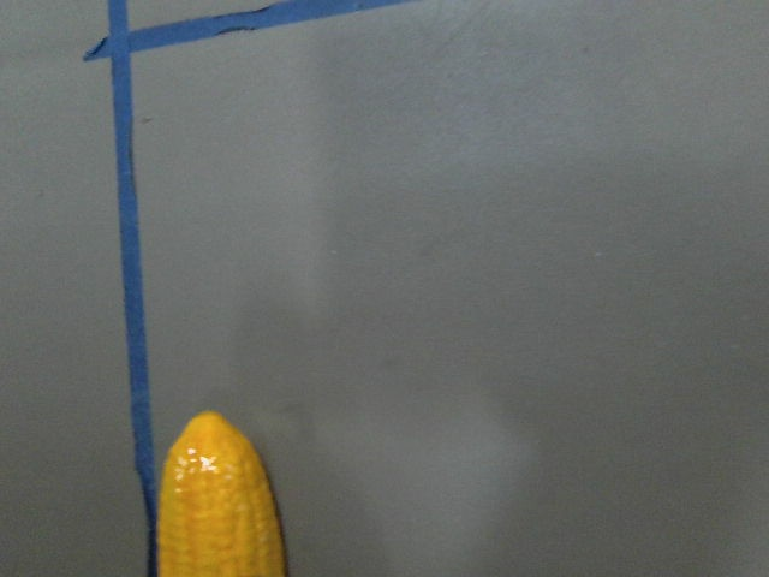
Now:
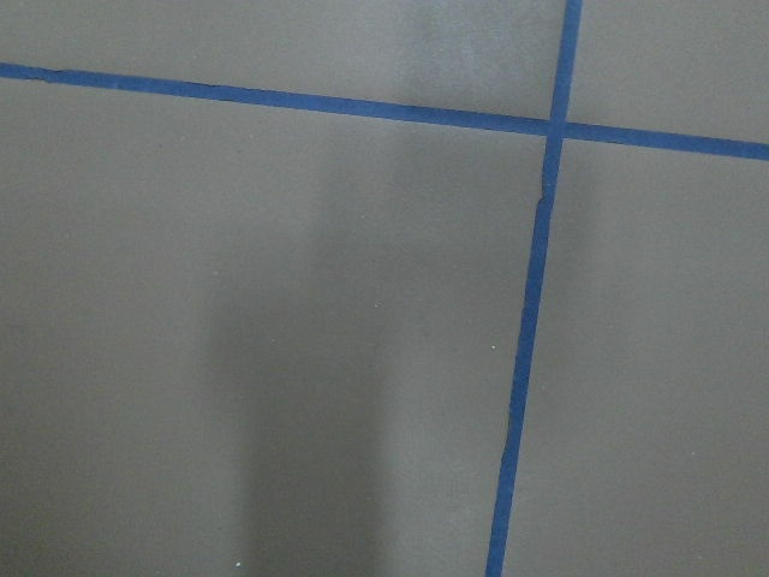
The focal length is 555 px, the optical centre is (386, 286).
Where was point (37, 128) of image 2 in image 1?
[261, 103]
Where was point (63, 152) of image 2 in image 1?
[306, 128]
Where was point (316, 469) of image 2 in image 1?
out of view
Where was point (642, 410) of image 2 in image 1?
out of view
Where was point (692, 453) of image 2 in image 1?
out of view
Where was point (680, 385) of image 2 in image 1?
out of view
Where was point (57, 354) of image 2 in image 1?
[361, 436]
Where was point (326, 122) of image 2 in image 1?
out of view
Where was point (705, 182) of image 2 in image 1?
out of view
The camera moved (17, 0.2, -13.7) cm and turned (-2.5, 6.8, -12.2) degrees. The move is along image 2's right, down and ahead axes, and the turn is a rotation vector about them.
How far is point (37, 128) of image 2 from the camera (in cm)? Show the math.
In image 1: (261, 103)
Lens distortion: small
Without the rotation = (261, 103) rotated by (2.5, -6.8, 12.2) degrees = (234, 39)
Parallax in x = 234 - 37 = 197 px
Pixels from centre = 234 - 386 = -152 px
Depth = (focal length * move right - pixels from centre * move ahead) / parallax = (555 * 17 - (-152) * (-13.7)) / 197 = (9435 - 2082.4) / 197 = 7352.6 / 197 = 37.3 cm
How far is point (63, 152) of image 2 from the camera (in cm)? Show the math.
In image 1: (306, 128)
Lens distortion: small
Without the rotation = (306, 128) rotated by (2.5, -6.8, 12.2) degrees = (276, 77)
Parallax in x = 276 - 63 = 213 px
Pixels from centre = 276 - 386 = -110 px
Depth = (focal length * move right - pixels from centre * move ahead) / parallax = (555 * 17 - (-110) * (-13.7)) / 213 = (9435 - 1507) / 213 = 7928 / 213 = 37.2 cm
